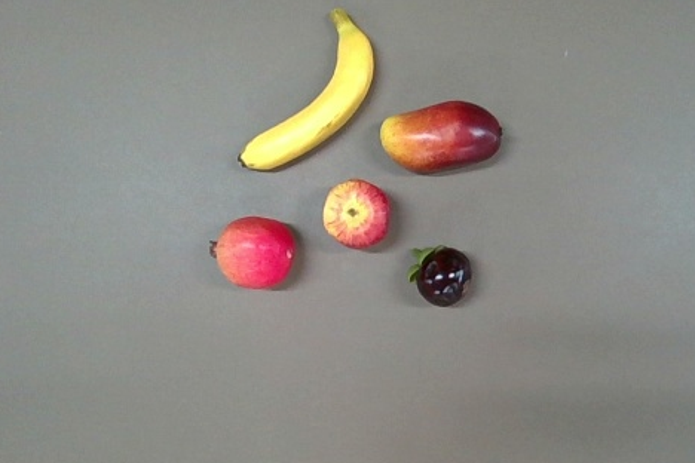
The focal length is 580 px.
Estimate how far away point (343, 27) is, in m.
0.593
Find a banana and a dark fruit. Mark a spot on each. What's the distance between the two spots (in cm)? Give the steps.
Banana: pixel (290, 140), depth ≈ 59.3 cm
Dark fruit: pixel (441, 273), depth ≈ 58.5 cm
Offset in the image plane ≈ 20.8 cm
Depth offset = 59.3 - 58.5 = 0.8 cm
Total distance = √(offset in the image plane² + depth offset²) = √(20.8² + 0.8²) = 20.8 cm
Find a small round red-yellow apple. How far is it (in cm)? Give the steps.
Position in the image: (355, 204)
Edges: (357, 180), (357, 247)
Size in pixels = 247 - 180 = 67 px
Physical size ≈ 6.6 cm
Distance from the camera = focal length × physical size / size in pixels = 580 × 6.6 / 67 = 57.1 cm
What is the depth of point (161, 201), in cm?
64.0
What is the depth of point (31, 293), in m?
0.659
